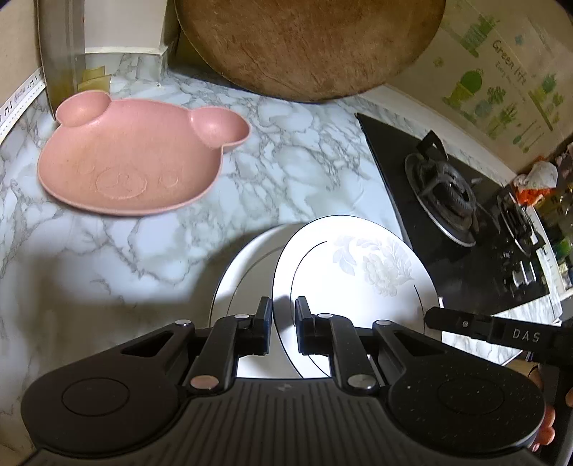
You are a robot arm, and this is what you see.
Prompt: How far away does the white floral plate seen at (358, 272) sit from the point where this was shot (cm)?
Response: That's 20.1 cm.

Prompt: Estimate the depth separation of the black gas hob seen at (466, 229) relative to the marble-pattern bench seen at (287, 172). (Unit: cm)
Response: 8.0 cm more distance.

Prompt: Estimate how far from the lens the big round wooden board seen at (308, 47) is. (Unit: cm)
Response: 31.2 cm, roughly.

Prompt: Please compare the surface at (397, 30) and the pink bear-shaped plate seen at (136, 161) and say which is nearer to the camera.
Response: The pink bear-shaped plate seen at (136, 161), by the look of it.

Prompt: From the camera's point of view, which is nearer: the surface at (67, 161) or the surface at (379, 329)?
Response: Going with the surface at (379, 329).

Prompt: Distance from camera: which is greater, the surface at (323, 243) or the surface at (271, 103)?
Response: The farther one is the surface at (271, 103).

